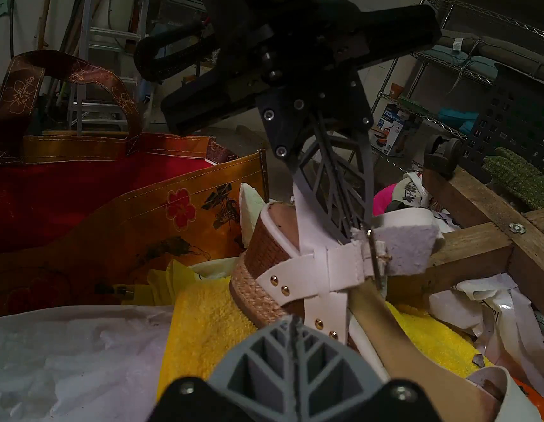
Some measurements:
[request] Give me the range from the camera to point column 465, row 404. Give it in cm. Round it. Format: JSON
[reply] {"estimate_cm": 15}
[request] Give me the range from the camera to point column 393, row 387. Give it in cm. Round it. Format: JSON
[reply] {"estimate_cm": 7}
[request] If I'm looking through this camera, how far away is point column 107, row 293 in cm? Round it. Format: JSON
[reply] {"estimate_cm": 21}
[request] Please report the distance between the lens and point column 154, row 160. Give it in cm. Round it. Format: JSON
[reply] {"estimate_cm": 46}
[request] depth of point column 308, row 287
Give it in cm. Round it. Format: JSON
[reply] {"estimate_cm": 15}
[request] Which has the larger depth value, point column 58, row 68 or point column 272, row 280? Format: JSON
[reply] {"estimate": "point column 58, row 68"}
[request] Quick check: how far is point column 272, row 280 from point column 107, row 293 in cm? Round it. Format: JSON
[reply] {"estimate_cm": 13}
